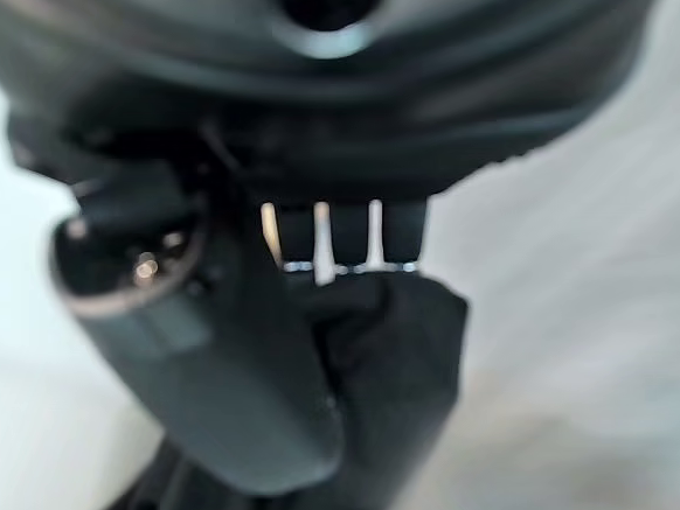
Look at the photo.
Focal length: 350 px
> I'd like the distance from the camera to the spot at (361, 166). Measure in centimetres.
6.3
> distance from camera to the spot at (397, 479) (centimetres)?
8.9
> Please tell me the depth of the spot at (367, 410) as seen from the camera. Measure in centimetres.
8.1
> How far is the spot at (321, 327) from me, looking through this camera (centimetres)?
8.6
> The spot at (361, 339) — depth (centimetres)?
8.4
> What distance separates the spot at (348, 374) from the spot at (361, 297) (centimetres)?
1.9
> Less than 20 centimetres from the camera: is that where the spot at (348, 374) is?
Yes.
